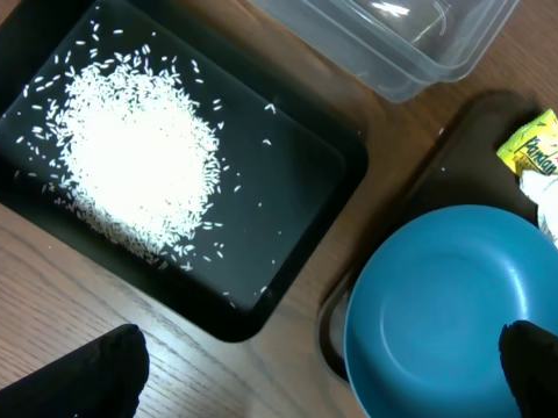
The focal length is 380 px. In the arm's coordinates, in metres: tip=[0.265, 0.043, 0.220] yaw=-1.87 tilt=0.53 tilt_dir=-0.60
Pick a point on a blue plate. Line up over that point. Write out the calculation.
Blue plate: pixel (466, 273)
Where the gripper would land: (275, 261)
Error right in the image ~ 0.172 m
Error up in the image ~ -0.012 m
Image right, in the arm's axes = (cos(yaw), sin(yaw)) = (cos(-1.87), sin(-1.87)) = (-0.295, -0.956)
Image up, in the arm's axes = (-sin(yaw), cos(yaw)) = (0.956, -0.295)
Move = error right * image right + error up * image up = 0.172 * (-0.295, -0.956) + (-0.012) * (0.956, -0.295) = (-0.062, -0.161) m
Target = tip + move = (0.265, 0.043) + (-0.062, -0.161) = (0.203, -0.118) m
Length of the move = sqrt((-0.062)**2 + (-0.161)**2) = 0.173 m
Lined up before the move (within 0.02 m)? 0.173 >= 0.02, so no
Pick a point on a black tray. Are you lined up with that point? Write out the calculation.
Black tray: pixel (297, 175)
Where the gripper would land: (275, 261)
Error right in the image ~ 0.018 m
Error up in the image ~ 0.073 m
Image right, in the arm's axes = (cos(yaw), sin(yaw)) = (cos(-1.87), sin(-1.87)) = (-0.295, -0.956)
Image up, in the arm's axes = (-sin(yaw), cos(yaw)) = (0.956, -0.295)
Move = error right * image right + error up * image up = 0.018 * (-0.295, -0.956) + 0.073 * (0.956, -0.295) = (0.064, -0.039) m
Target = tip + move = (0.265, 0.043) + (0.064, -0.039) = (0.329, 0.004) m
Length of the move = sqrt(0.064**2 + (-0.039)**2) = 0.075 m
Lined up (within 0.02 m)? 0.075 >= 0.02, so no
